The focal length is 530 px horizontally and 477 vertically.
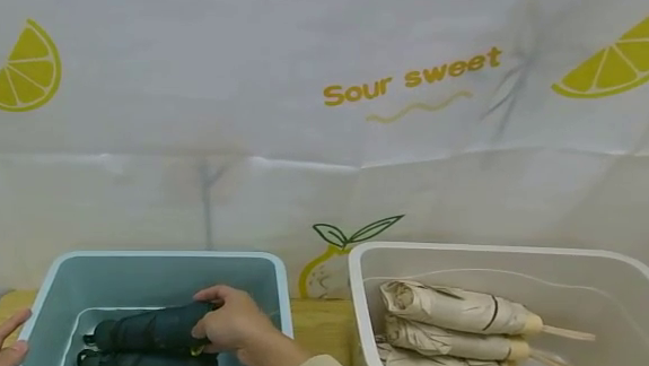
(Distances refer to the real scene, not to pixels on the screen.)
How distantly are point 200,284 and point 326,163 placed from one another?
22.7cm

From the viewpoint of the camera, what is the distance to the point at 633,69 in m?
0.626

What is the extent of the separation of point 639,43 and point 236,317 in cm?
49.3

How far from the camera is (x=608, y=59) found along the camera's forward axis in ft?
2.041

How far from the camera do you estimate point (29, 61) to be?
0.515 metres

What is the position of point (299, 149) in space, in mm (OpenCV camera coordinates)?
(-29, -41, 614)

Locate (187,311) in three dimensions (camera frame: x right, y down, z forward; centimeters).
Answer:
(-15.8, 16.8, 59.2)

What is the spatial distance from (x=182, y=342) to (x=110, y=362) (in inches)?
3.87

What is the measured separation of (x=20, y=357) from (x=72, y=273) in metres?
0.177

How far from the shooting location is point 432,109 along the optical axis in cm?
60.0

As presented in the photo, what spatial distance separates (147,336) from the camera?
579 mm

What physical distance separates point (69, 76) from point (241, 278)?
326 millimetres

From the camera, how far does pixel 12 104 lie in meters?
0.542

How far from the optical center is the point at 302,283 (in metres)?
0.762

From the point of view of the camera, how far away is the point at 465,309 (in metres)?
0.626

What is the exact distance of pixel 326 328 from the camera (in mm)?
714

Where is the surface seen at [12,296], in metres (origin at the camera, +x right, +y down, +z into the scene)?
(-0.456, 0.184, 0.691)
